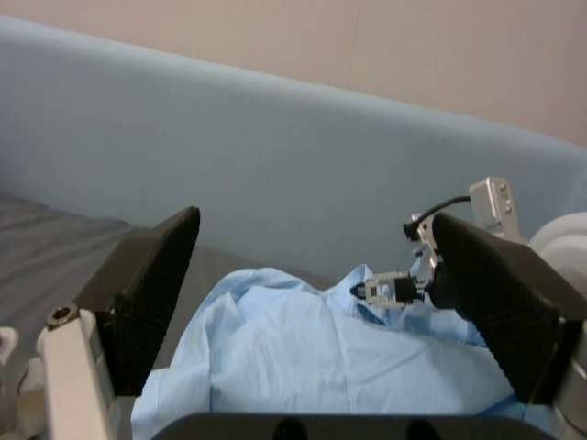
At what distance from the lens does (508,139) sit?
466 millimetres

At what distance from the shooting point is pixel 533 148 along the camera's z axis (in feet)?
1.51

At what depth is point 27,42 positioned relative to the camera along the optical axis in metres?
0.51

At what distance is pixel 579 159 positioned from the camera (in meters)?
0.46

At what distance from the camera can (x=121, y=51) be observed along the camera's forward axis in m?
0.51

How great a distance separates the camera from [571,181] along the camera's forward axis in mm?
459

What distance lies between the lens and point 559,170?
1.508 ft

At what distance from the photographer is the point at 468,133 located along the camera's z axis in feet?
1.54

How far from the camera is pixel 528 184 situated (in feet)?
1.56
